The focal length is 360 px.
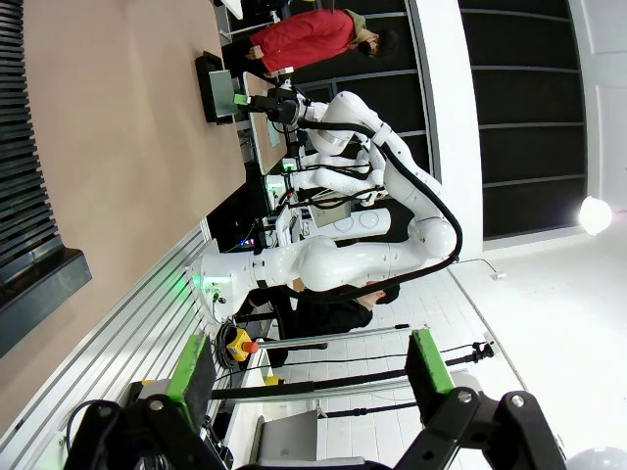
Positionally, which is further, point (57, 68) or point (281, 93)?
point (281, 93)

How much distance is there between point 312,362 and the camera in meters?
3.373

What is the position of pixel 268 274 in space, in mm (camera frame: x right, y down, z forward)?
(-122, 95, 981)

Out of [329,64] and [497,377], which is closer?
[497,377]

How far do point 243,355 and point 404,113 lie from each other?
4.393 m

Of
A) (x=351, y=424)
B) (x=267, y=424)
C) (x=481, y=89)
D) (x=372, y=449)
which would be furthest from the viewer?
(x=481, y=89)

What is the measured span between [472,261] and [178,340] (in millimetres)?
4861

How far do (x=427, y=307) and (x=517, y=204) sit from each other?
2.474m

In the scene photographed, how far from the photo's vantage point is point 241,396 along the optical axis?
693 mm

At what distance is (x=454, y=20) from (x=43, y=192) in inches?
199.51

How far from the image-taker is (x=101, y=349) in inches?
20.39

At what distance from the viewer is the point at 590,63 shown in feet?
12.413

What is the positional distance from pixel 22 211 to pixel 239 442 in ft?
2.862

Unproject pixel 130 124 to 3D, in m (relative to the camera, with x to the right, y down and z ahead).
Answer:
(-0.268, -0.171, 0.458)

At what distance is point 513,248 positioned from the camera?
4.988m

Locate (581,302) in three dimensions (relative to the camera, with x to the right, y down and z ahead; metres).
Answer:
(3.192, 0.732, 3.325)

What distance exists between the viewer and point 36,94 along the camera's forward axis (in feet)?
0.860

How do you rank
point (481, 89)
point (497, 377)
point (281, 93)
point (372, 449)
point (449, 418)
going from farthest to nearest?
1. point (481, 89)
2. point (497, 377)
3. point (372, 449)
4. point (281, 93)
5. point (449, 418)

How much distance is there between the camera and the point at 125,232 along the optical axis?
0.427 meters

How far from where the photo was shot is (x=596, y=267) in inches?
151.68

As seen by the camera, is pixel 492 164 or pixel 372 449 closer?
pixel 372 449

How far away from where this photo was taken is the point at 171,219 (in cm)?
56.9

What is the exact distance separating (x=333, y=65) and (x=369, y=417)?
419.3 centimetres
